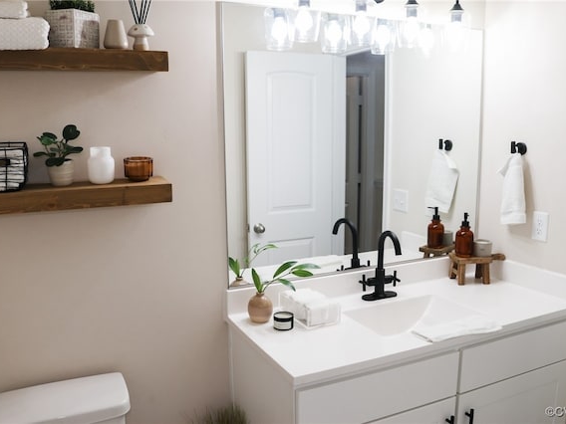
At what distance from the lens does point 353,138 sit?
6.96 feet

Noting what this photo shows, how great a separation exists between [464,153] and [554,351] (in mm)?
896

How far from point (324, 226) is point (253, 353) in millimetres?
572

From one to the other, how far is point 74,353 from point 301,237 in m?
0.88

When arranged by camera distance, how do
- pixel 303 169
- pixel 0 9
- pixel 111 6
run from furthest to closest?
pixel 303 169 > pixel 111 6 > pixel 0 9

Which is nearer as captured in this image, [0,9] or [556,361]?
[0,9]

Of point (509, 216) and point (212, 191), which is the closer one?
point (212, 191)

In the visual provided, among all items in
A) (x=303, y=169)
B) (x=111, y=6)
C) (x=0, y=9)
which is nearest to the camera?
(x=0, y=9)

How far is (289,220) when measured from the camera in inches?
80.1

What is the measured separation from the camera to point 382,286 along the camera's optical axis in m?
2.10

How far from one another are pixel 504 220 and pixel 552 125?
0.42 m

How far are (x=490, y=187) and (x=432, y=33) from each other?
2.36ft

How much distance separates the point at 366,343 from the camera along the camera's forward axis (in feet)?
5.58

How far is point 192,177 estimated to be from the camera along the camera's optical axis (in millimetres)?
1865

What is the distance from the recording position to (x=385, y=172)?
7.42 feet

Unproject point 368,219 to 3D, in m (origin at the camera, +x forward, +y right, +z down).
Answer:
(2.21, 0.35, 0.03)

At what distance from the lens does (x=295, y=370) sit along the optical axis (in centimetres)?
152

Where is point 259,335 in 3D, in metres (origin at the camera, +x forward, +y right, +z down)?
(1.77, -0.08, 0.40)

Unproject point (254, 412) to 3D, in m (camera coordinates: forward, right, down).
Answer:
(1.86, -0.10, 0.68)

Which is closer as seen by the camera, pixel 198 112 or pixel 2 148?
pixel 2 148

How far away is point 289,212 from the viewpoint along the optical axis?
203 cm

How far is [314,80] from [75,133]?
2.83ft

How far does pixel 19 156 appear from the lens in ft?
4.98
